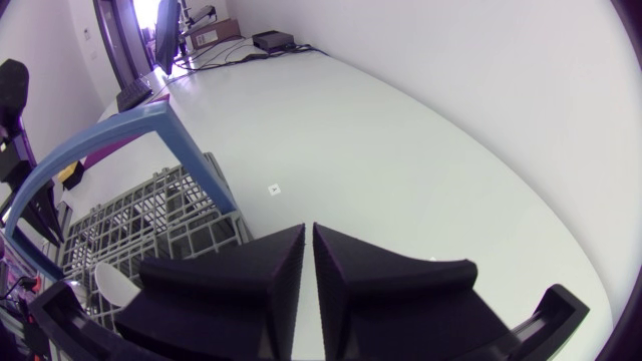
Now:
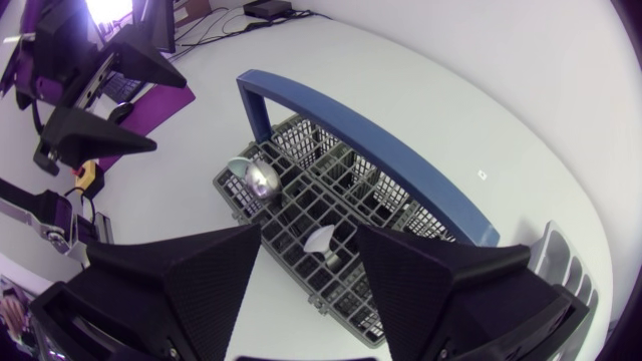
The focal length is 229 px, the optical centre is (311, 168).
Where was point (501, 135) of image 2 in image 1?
[489, 205]
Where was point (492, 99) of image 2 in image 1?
[490, 153]
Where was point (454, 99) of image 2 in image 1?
[432, 151]
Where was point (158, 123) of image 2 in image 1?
[132, 139]
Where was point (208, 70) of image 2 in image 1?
[189, 97]
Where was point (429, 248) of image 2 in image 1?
on the gripper
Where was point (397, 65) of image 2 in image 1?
[370, 106]
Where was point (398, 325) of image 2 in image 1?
on the gripper
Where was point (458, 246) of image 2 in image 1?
on the gripper
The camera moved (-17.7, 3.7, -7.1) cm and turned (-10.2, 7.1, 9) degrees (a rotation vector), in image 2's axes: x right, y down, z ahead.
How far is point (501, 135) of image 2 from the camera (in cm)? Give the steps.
In image 1: (489, 205)
Lens distortion: too large to triangulate
Estimated depth ≈ 36.3 cm
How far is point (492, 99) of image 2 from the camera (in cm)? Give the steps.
In image 1: (490, 153)
Lens distortion: too large to triangulate
Estimated depth ≈ 42.4 cm
